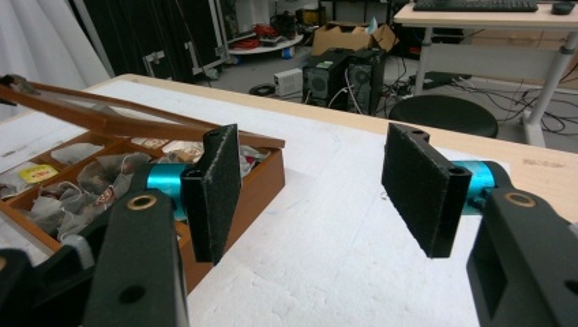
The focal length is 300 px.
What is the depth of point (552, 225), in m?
0.062
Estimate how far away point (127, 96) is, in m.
0.615
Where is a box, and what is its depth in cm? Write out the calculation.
Pixel: (340, 34)
Edges: (314, 39), (394, 34)
Size in pixels = √((394 - 314)² + (39 - 34)²) = 80 px
Real size ≈ 67.7 cm
Distance from the camera = focal length · real size / size in pixels = 300 · 67.7 / 80 = 253.9 cm
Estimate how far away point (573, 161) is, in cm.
37.8
